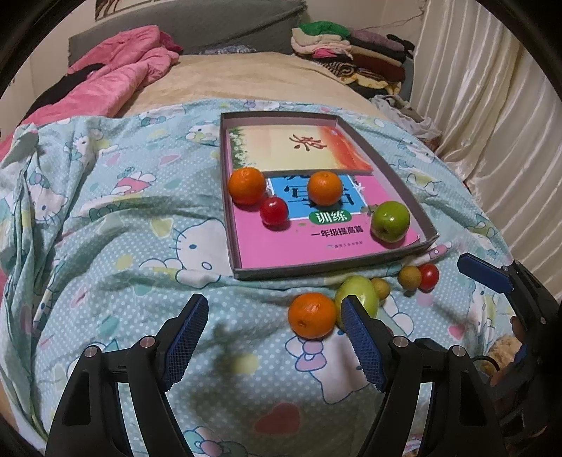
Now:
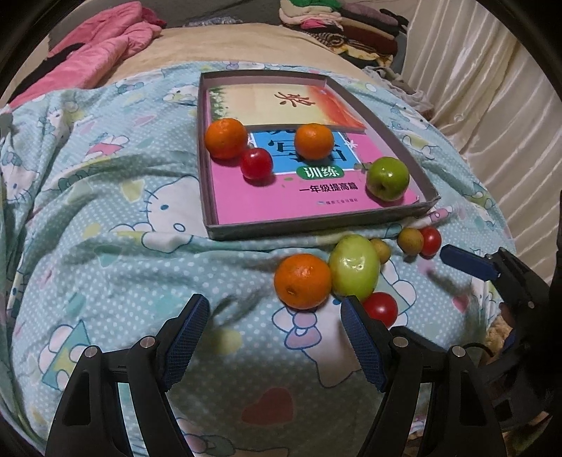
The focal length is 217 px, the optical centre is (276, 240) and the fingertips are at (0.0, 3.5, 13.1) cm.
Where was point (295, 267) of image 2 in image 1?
[306, 304]
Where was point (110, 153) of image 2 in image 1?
[139, 190]
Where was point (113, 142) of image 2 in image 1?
[141, 178]
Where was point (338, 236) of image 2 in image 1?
[343, 277]
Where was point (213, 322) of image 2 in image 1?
[234, 346]
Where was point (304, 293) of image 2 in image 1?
[312, 326]
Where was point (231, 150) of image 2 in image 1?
[252, 198]
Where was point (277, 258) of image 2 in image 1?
[291, 295]
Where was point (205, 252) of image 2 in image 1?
[230, 287]
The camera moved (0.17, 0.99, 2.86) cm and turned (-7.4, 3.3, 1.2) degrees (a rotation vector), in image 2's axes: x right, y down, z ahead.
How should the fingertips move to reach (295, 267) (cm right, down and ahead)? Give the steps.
Same point in image 1: (306, 304)
Lens distortion: small
With the camera's turn undone = (306, 304) rotated by (7.4, -3.3, -1.2) degrees = (294, 274)
Shift in y = 274 − 267 = 7 px, too small to triangulate
Depth ≈ 13.4 cm
Right of the camera = (x − centre x) × depth ÷ focal length = (295 − 276) × 13.4 ÷ 217 = 1.2 cm
Down from the camera = (y − centre y) × depth ÷ focal length = (267 − 240) × 13.4 ÷ 217 = 1.7 cm
Offset = (right, down, depth) − fingertips = (1.2, 1.7, 13.4) − (0.0, 3.5, 13.1) = (1.2, -1.8, 0.3) cm
Between the fingers? maybe
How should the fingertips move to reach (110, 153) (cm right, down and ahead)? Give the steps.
Same point in image 1: (139, 190)
Lens distortion: too large to triangulate
Depth ≈ 17.1 cm
Right of the camera ≈ -18.1 cm
Down from the camera ≈ -9.5 cm
Offset = (right, down, depth) − fingertips = (-18.1, -9.5, 17.1) − (0.0, 3.5, 13.1) = (-18.1, -13.0, 4.0) cm
Between the fingers? no
